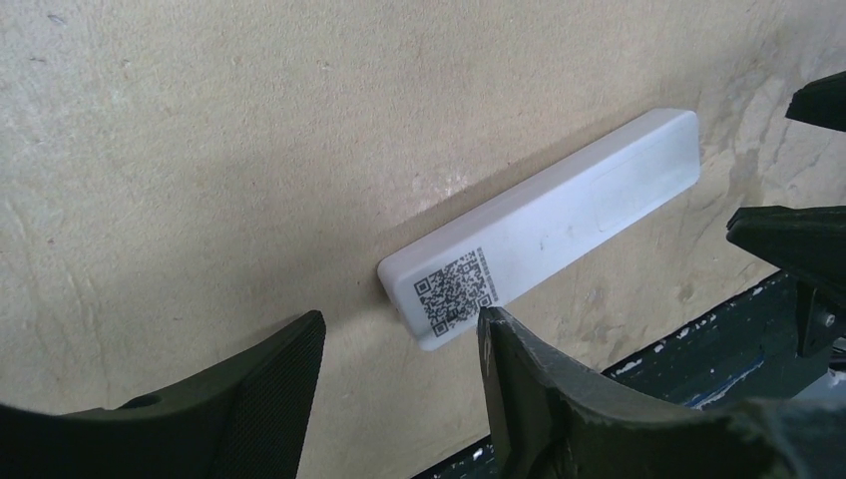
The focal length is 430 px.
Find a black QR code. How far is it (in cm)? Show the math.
Position in the image: (456, 289)
Edge pixels: (425, 310), (489, 274)
Size in pixels = √((489 − 425)² + (310 − 274)²) = 73 px
Actual size ≈ 2.7 cm
Depth = focal length × actual size / size in pixels = 430 × 2.7 / 73 = 15.9 cm
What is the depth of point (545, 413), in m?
0.09
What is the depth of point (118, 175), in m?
0.12
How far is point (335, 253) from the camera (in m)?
0.15
